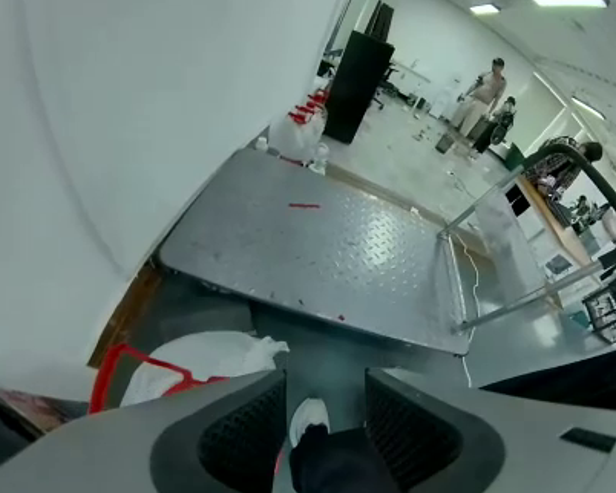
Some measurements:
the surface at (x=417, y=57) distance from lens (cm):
402
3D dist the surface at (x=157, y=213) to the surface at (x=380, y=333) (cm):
75
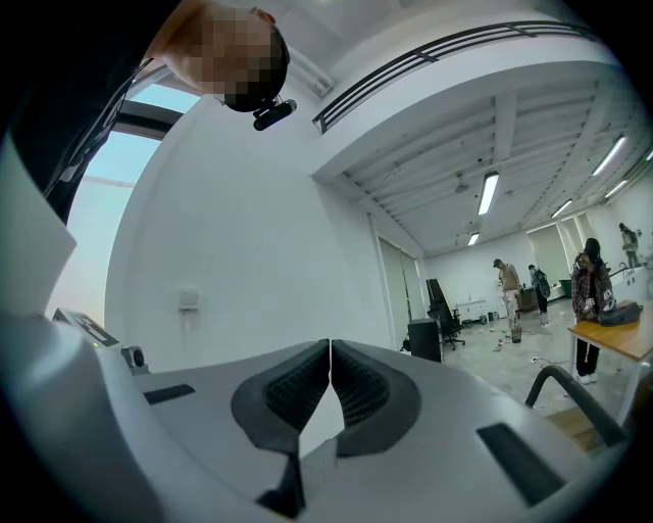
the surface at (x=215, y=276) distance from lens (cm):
63
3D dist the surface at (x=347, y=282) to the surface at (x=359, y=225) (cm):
83
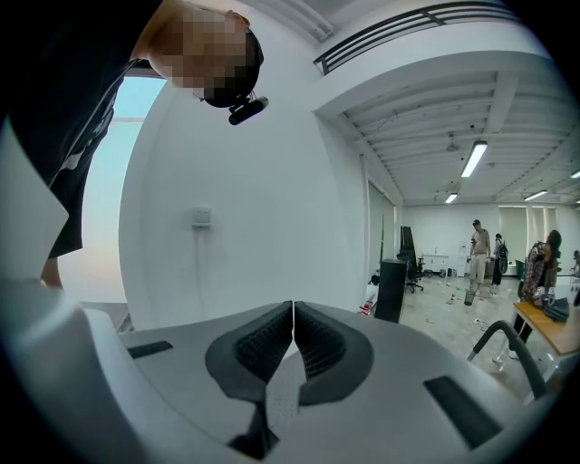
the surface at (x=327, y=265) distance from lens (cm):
120
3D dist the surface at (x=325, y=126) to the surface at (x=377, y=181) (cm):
194
